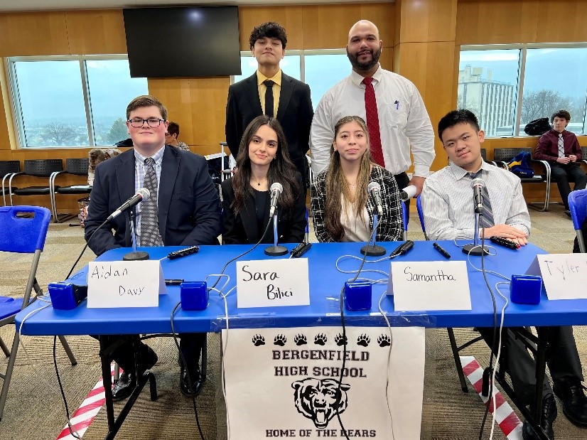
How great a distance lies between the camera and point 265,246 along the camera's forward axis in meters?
1.75

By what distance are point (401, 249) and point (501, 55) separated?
19.9 feet

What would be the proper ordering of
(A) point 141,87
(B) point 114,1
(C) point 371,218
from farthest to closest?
(A) point 141,87 → (B) point 114,1 → (C) point 371,218

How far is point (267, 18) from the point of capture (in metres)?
6.02

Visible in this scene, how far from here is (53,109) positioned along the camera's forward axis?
21.6 ft

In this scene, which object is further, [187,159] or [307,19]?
[307,19]

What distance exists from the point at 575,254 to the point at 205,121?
5741 mm

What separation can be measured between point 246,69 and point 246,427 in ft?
19.7

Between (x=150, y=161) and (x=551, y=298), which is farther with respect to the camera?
(x=150, y=161)

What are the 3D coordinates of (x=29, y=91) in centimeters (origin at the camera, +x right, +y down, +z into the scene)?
(-432, -210, 656)

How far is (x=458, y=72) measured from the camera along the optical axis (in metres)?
6.12

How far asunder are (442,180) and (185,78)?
16.9ft

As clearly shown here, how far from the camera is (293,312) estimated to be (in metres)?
1.11

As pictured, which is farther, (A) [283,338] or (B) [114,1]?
(B) [114,1]

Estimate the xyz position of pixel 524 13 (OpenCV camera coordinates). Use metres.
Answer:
(3.39, -3.02, 5.89)

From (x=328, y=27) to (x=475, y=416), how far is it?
5.71 metres

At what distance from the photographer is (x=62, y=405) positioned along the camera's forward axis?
6.18 feet

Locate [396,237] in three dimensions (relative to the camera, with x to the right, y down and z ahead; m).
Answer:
(0.51, 0.08, 1.99)

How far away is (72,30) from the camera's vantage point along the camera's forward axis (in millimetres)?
6043

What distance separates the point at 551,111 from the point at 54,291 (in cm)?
744

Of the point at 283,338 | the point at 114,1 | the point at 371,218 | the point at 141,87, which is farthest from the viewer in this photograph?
the point at 141,87

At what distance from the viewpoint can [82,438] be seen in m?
1.66

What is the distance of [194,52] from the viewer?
5.92 metres
